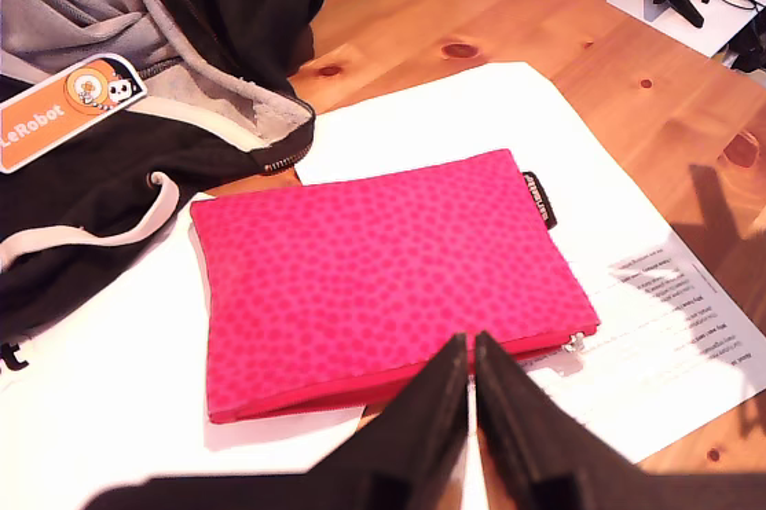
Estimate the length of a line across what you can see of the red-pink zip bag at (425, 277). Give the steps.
Actual size ≈ 19.2 cm
Opposite edges: (211, 314), (559, 255)
Size in pixels = √((559 − 211)² + (314 − 255)²) = 353 px
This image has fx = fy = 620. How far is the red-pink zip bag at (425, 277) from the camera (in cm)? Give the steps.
Distance from the camera = focal length × actual size / size in pixels = 620 × 19.2 / 353 = 33.7 cm
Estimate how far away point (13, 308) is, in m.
0.322
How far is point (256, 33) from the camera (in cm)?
41.5
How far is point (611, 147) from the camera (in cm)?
46.0
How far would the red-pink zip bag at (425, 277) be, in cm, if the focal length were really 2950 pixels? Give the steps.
Distance from the camera = focal length × actual size / size in pixels = 2950 × 19.2 / 353 = 160.5 cm
